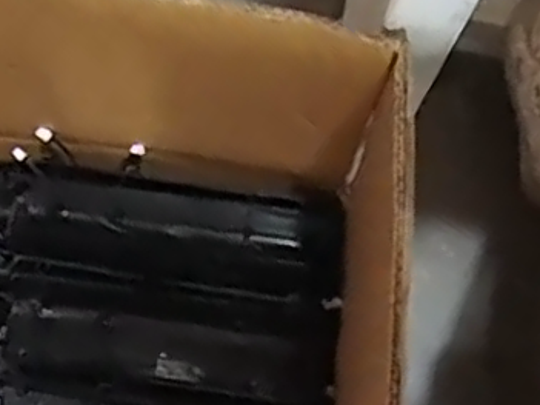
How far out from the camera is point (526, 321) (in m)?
1.01

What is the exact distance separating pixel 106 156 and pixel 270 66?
24.2cm

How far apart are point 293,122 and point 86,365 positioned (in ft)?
0.80

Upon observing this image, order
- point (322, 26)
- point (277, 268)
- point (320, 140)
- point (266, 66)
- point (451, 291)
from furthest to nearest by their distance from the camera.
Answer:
point (451, 291) → point (277, 268) → point (320, 140) → point (266, 66) → point (322, 26)

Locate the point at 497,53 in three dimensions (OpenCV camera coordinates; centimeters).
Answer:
(26.1, -17.2, 106.6)

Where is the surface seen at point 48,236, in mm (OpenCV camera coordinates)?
(-177, 27, 709)

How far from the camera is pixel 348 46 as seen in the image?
49.0cm

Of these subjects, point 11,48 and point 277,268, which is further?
point 277,268

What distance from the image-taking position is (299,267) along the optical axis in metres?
0.72

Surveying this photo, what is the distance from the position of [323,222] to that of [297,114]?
149mm

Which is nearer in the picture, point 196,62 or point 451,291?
point 196,62

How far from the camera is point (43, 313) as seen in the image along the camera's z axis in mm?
697

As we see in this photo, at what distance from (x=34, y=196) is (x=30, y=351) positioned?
132 mm

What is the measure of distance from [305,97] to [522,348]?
1.824 feet

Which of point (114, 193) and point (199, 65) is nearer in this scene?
point (199, 65)

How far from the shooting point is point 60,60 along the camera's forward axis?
0.58 m

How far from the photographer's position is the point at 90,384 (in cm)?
67.0

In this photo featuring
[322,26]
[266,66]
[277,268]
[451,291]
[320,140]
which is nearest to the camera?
[322,26]

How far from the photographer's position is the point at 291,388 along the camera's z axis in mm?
694

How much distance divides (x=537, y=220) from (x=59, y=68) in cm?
61.2

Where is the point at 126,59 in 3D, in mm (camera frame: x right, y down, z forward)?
(-89, -89, 555)

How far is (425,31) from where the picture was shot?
0.48 meters

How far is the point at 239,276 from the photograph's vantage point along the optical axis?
0.72m
